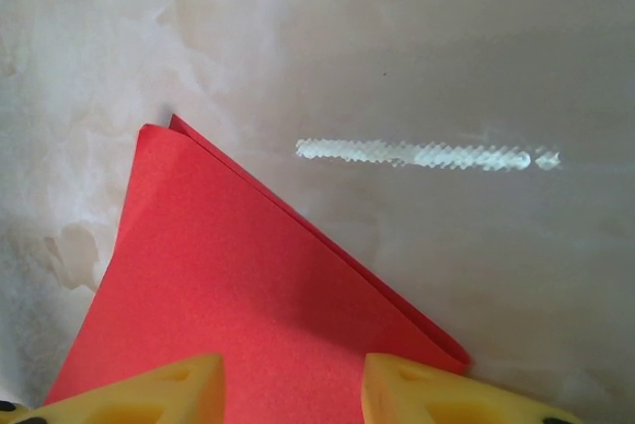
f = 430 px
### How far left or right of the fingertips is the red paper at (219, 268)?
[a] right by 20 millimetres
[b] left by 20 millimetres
[b]

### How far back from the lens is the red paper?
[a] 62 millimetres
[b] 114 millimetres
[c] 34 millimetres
[b]

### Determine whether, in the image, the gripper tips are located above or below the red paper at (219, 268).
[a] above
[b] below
[b]

